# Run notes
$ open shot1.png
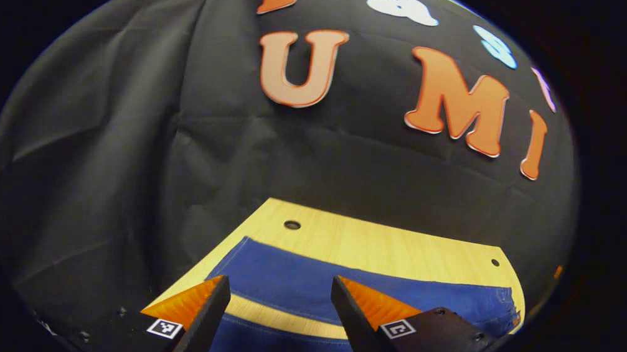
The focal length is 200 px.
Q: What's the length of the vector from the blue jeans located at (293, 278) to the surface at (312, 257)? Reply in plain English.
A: It's about 9.9 centimetres.
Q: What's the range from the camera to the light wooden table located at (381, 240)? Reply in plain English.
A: Close to 62.7 centimetres.
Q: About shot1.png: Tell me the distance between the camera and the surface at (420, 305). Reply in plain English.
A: The camera is 33.4 centimetres from the surface at (420, 305).
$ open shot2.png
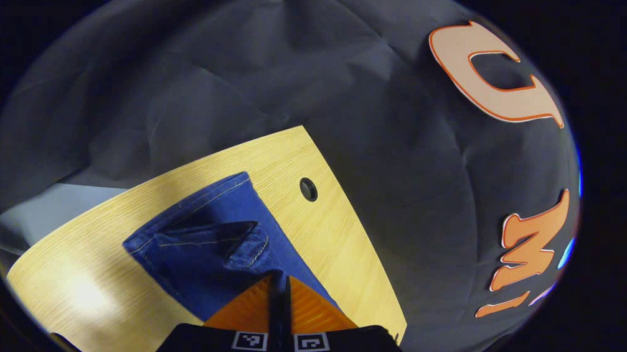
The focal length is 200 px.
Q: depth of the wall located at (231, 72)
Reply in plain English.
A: The depth is 43.0 centimetres.
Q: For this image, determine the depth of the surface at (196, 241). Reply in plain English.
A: Approximately 17.7 centimetres.
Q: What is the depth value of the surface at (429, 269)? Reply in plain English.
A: That's 49.4 centimetres.
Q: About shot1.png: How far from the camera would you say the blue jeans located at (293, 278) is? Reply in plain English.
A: It's 39.2 centimetres away.
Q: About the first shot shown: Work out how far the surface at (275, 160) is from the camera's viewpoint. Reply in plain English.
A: Roughly 71.9 centimetres.
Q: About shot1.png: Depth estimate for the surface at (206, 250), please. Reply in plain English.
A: Approximately 73.1 centimetres.
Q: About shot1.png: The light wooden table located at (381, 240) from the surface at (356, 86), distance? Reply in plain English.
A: 56.0 centimetres or so.
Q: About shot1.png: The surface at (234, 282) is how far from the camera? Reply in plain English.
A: Approximately 33.4 centimetres.
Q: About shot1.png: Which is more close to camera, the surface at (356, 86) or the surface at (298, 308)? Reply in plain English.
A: The surface at (298, 308) is nearer.
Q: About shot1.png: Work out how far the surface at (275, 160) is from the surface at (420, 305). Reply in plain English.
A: Around 69.6 centimetres.
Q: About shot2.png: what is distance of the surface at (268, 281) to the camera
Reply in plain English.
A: Its depth is about 11.5 centimetres.
